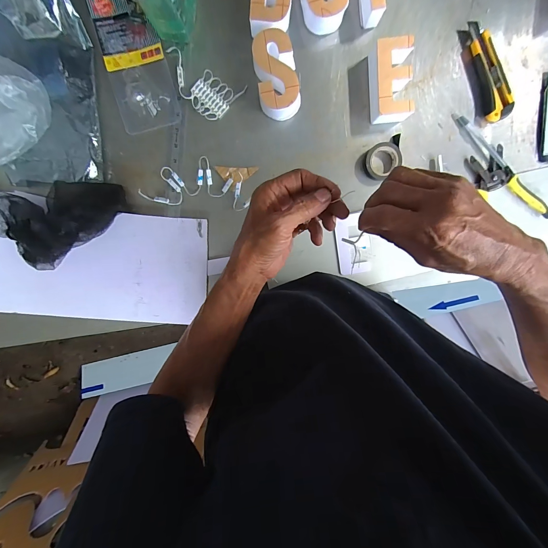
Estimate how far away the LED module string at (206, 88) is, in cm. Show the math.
Endpoints: (165, 51), (243, 94)
True size ~ 14.9 cm
Size in the image = sqrt((243 - 165)**2 + (94 - 51)**2) = 89 px
Focal length ~ 290 px
Depth = focal length * true size / size in the image = 290 * 14.9 / 89 = 48.6 cm
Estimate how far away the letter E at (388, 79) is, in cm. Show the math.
Endpoints: (390, 37), (391, 123)
True size ~ 14.1 cm
Size in the image = sqrt((391 - 390)**2 + (123 - 37)**2) = 86 px
Depth = focal length * true size / size in the image = 290 * 14.1 / 86 = 47.5 cm
